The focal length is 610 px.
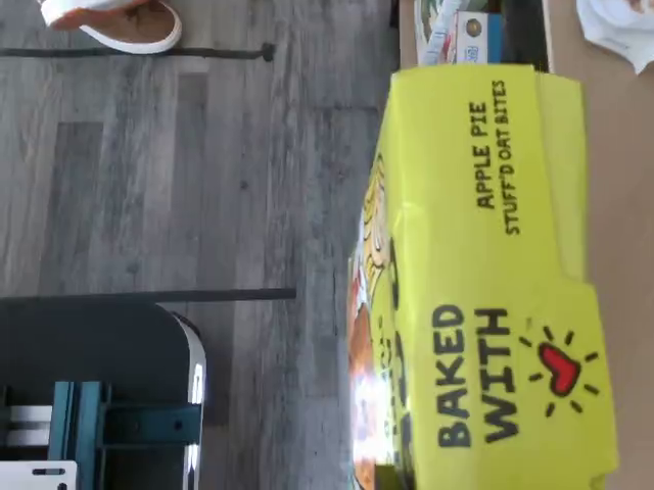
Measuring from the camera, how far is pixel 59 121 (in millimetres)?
1112

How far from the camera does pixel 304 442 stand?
3.159 ft

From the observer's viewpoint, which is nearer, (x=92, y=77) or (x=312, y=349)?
(x=312, y=349)

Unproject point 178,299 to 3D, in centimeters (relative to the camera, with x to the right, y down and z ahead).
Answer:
(-26.1, 7.2, 102.4)

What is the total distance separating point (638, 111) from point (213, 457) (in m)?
0.815

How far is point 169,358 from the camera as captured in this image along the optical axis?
670 mm

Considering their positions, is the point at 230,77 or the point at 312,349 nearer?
the point at 312,349

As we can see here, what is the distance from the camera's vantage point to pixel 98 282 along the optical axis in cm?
103.0

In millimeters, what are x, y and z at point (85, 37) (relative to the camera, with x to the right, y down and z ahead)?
(-469, -410, 1162)

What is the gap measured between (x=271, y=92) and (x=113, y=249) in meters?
0.398

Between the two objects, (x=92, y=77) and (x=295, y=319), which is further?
(x=92, y=77)

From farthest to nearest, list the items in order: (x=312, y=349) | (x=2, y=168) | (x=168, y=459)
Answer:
(x=2, y=168) → (x=312, y=349) → (x=168, y=459)

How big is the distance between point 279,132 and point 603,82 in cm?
82.7

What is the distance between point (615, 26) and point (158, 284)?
0.852 meters

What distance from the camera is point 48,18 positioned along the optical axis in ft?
3.362

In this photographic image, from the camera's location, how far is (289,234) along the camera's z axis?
1.059 m

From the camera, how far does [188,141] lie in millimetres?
1105

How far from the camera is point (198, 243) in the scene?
1.051 metres

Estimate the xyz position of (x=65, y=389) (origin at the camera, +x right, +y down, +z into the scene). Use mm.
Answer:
(-262, 129, 602)

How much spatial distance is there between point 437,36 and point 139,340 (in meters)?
0.626

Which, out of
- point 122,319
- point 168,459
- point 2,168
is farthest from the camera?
point 2,168

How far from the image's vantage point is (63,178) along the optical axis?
1.081m

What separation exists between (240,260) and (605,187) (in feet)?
2.595
